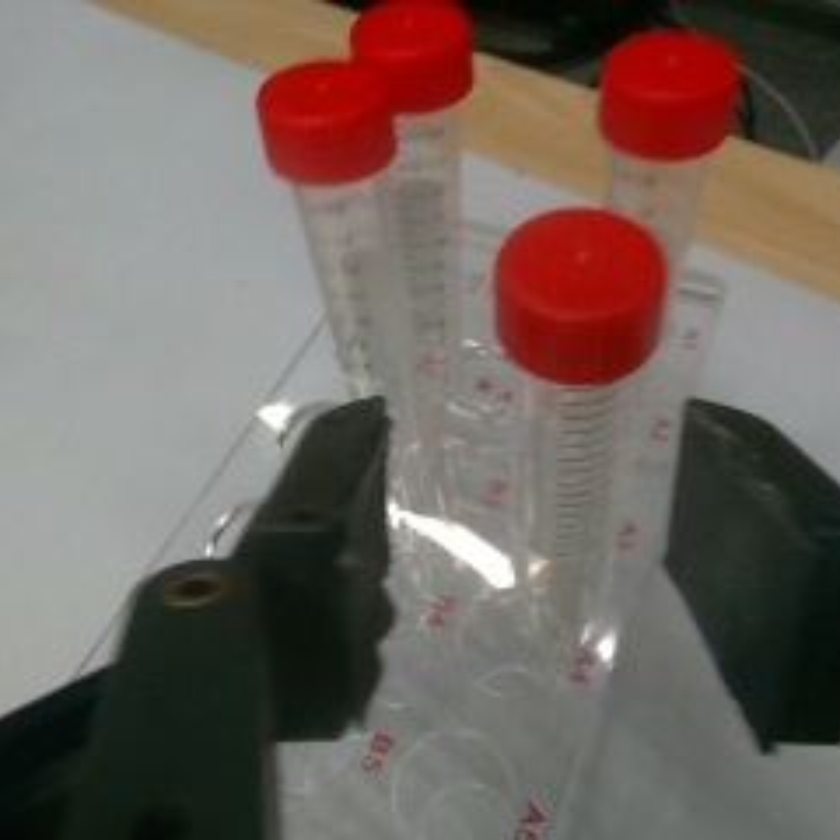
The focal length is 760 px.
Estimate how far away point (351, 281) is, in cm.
13.6
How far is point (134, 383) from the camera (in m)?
0.253
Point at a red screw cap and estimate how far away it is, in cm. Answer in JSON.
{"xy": [327, 96], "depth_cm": 11.4}
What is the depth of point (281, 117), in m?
0.113
